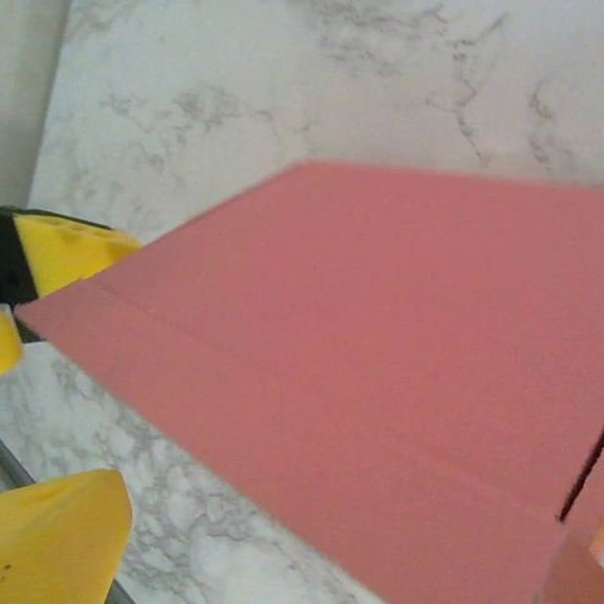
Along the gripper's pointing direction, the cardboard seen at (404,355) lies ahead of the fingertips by 0.03 m.
